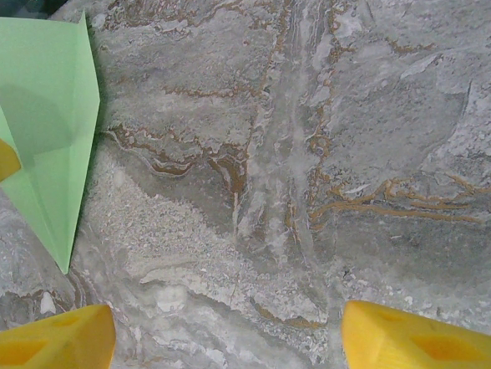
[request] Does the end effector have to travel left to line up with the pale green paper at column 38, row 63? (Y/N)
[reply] Y
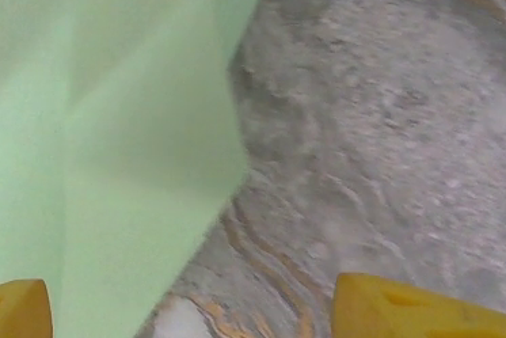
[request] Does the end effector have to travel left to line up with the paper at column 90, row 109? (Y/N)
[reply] Y
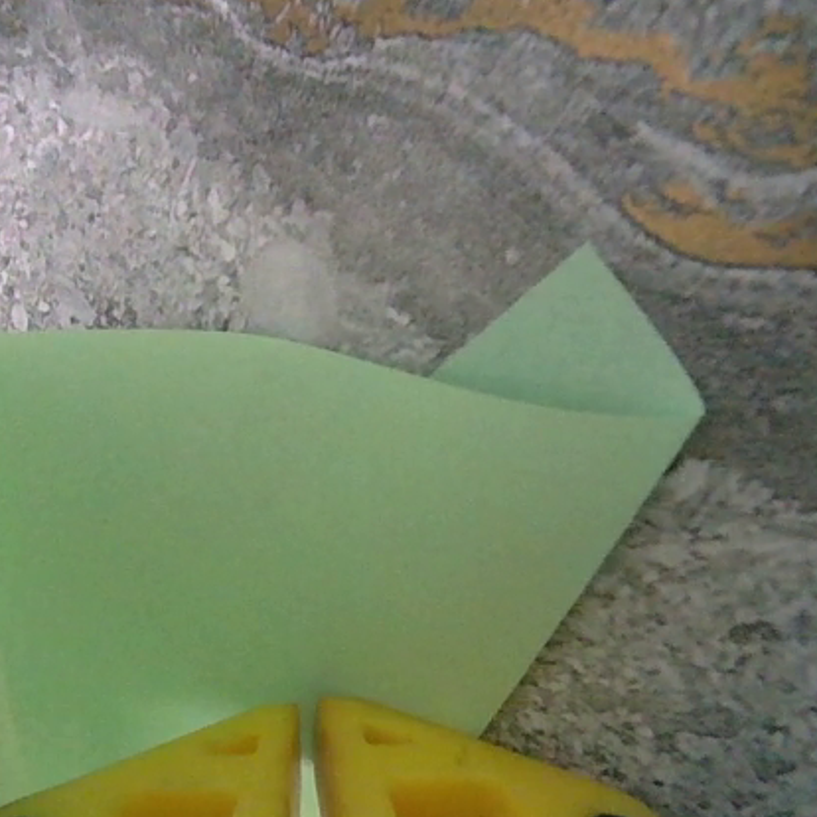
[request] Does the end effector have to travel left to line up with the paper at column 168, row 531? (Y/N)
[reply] Y
